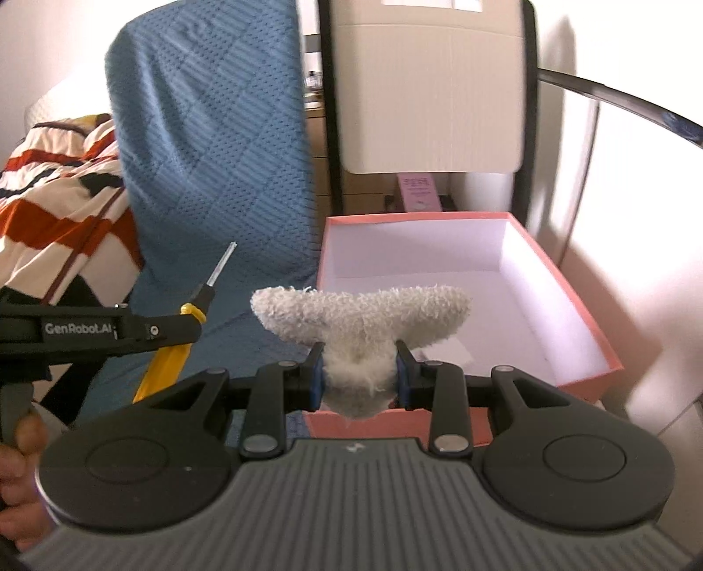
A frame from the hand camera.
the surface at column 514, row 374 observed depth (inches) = 3
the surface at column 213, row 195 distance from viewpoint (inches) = 18
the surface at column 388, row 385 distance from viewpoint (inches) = 4
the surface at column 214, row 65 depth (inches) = 14
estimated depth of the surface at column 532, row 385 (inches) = 3
